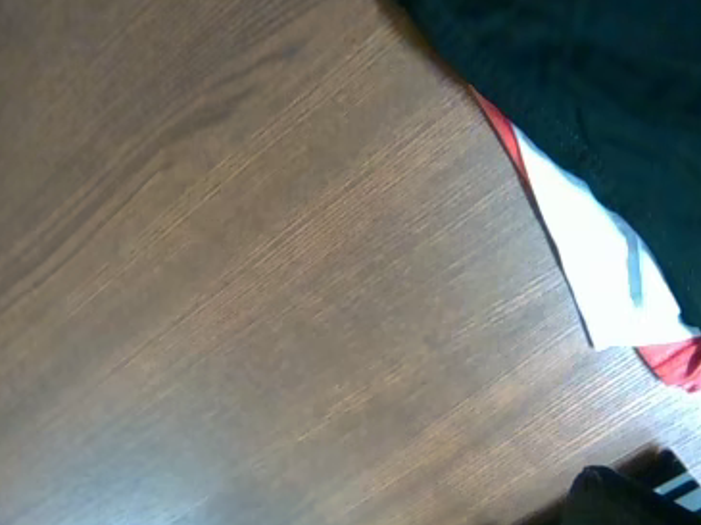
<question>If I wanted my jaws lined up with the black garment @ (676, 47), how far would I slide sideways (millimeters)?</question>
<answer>Something like 186 mm to the right.</answer>
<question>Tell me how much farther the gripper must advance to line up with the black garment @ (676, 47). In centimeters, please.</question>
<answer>23.5 cm in the pointing direction.</answer>
